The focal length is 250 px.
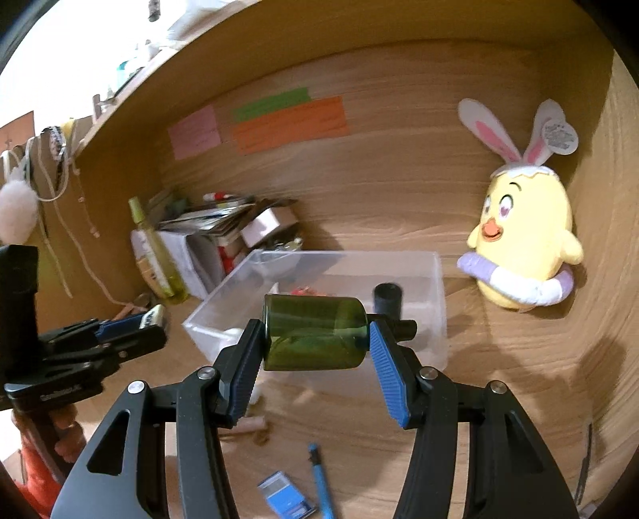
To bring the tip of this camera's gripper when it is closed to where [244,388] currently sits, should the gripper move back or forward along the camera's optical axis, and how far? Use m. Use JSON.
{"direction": "back", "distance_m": 0.054}

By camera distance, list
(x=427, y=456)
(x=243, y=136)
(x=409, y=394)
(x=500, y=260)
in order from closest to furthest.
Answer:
1. (x=427, y=456)
2. (x=409, y=394)
3. (x=500, y=260)
4. (x=243, y=136)

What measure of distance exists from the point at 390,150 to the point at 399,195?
2.83 inches

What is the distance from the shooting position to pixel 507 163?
0.760ft

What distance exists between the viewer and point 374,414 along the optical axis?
19.5cm

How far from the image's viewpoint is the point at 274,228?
1.248 ft

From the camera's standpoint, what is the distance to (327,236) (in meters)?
0.442

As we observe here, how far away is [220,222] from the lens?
361 mm

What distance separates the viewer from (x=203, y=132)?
40.5cm

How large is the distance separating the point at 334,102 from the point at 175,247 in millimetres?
341

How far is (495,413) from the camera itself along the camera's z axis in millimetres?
49

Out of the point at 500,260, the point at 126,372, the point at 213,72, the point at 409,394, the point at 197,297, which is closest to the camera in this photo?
the point at 409,394

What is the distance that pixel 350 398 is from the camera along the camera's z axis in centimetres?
21.6

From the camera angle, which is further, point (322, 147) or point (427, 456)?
point (322, 147)

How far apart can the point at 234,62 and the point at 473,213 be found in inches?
16.59

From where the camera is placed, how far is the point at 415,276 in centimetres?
29.1

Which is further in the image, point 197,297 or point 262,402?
point 197,297

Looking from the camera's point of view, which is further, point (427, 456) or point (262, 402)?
point (262, 402)

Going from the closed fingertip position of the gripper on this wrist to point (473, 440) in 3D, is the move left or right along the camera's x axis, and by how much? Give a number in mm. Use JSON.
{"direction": "right", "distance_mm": 49}

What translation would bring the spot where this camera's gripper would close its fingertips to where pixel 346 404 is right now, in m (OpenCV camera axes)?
(0.029, 0.099, 0.082)

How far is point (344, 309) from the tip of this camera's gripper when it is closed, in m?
0.021

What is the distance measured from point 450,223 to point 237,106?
413 mm

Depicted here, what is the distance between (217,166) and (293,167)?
0.167m

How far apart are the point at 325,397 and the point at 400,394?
0.182 meters

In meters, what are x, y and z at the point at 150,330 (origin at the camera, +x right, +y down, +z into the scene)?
(-0.120, 0.048, 0.146)

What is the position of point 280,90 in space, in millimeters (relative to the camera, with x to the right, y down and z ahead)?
(-55, -280, 321)

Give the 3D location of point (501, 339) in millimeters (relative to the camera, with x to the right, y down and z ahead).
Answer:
(216, 87, 217)
